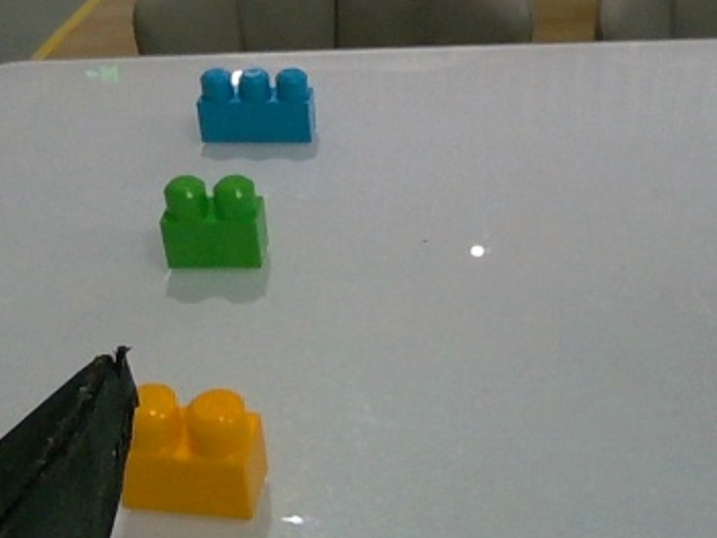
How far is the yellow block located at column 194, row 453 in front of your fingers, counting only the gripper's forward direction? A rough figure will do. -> 7 inches
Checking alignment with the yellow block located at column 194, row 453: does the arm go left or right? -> left
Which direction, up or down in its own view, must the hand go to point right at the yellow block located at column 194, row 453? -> down
